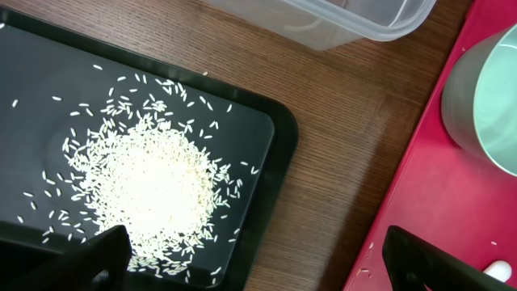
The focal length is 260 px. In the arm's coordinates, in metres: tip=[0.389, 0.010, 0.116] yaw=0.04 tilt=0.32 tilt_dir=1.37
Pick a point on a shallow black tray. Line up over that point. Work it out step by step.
Shallow black tray: pixel (283, 145)
Where the gripper would land: (245, 165)
Error right in the picture ≈ 0.031 m
Error up in the picture ≈ 0.017 m
Picture right, in the arm's axes = (cos(yaw), sin(yaw)) = (cos(0.04), sin(0.04)) = (0.999, 0.040)
Picture up, in the arm's axes = (-sin(yaw), cos(yaw)) = (-0.040, 0.999)
Move = error right × picture right + error up × picture up = 0.031 × (0.999, 0.040) + 0.017 × (-0.040, 0.999) = (0.030, 0.018) m
Target = tip + move = (0.389, 0.010) + (0.030, 0.018) = (0.419, 0.028) m
Length of the move = √(0.030² + 0.018²) = 0.035 m
Lined up to begin with (within 0.02 m)? 0.035 ≥ 0.02, so no
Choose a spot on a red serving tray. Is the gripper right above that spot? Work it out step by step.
Red serving tray: pixel (449, 202)
Where the gripper would land: (245, 165)
Error right in the picture ≈ 0.192 m
Error up in the picture ≈ -0.037 m
Picture right, in the arm's axes = (cos(yaw), sin(yaw)) = (cos(0.04), sin(0.04)) = (0.999, 0.040)
Picture up, in the arm's axes = (-sin(yaw), cos(yaw)) = (-0.040, 0.999)
Move = error right × picture right + error up × picture up = 0.192 × (0.999, 0.040) + (-0.037) × (-0.040, 0.999) = (0.193, -0.029) m
Target = tip + move = (0.389, 0.010) + (0.193, -0.029) = (0.582, -0.019) m
Length of the move = √(0.193² + (-0.029)²) = 0.195 m
Lined up (within 0.02 m)? 0.195 ≥ 0.02, so no
